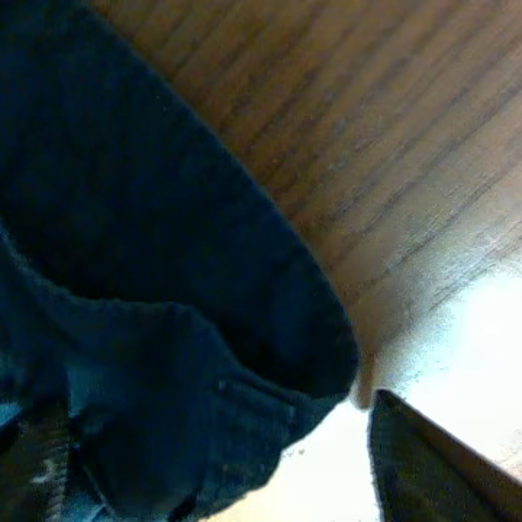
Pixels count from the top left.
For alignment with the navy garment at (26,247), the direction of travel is left.
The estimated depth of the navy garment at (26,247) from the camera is four inches.
